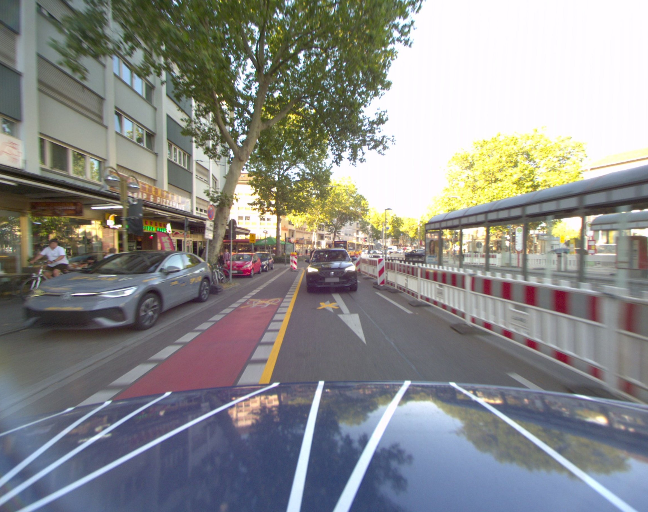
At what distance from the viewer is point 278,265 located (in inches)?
1062

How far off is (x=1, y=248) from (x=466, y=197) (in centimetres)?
5141

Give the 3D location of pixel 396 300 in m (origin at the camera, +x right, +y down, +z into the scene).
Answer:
(2.32, 1.44, 8.20)

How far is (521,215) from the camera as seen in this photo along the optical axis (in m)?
6.82

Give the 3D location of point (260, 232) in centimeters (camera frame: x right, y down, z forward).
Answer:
(-1245, -463, 4995)

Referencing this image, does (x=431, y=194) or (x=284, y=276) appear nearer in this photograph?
(x=284, y=276)

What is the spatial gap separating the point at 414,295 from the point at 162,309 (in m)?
6.29

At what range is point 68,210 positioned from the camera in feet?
28.0

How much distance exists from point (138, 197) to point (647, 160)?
5053 centimetres

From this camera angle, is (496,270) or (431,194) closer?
(496,270)

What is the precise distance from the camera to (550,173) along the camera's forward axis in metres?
42.9

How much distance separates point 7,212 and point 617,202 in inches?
626

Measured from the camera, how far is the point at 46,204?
918 centimetres

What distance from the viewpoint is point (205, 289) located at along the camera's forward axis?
7.92 m

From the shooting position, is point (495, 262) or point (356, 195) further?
point (356, 195)

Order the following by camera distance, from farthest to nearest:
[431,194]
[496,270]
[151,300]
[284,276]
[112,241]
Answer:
[431,194]
[496,270]
[284,276]
[112,241]
[151,300]

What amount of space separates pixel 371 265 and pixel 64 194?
38.0 ft

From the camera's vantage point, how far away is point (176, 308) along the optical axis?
6.31 metres

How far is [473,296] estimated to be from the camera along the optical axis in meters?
4.36

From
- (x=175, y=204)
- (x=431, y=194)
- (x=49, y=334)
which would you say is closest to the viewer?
(x=49, y=334)

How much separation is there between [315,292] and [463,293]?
5.26m

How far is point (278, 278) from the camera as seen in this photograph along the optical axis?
15.5 metres

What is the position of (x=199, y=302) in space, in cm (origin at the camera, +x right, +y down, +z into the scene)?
(-370, 139, 754)
